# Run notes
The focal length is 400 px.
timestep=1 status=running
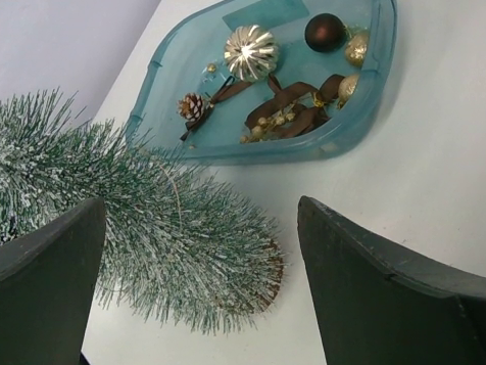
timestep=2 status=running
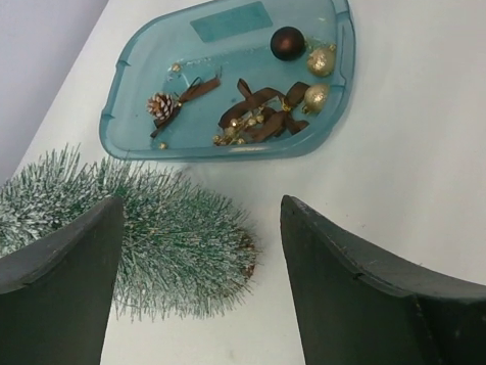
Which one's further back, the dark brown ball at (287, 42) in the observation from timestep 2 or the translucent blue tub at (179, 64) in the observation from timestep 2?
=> the translucent blue tub
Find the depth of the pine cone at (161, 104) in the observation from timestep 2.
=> around 25.0 in
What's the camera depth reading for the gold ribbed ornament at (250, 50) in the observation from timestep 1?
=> around 20.4 in
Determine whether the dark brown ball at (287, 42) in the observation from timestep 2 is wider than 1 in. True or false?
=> true
